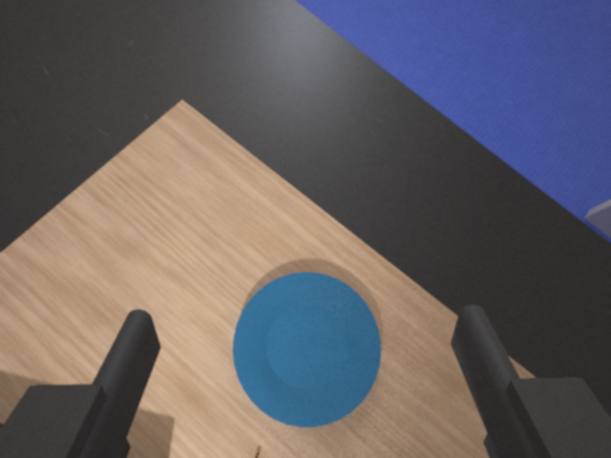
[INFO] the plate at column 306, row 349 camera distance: 15 inches
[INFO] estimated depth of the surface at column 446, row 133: 19 inches
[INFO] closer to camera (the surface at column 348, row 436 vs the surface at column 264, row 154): the surface at column 348, row 436
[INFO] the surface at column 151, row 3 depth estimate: 21 inches
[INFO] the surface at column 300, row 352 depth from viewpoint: 15 inches
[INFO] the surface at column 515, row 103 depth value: 67 inches
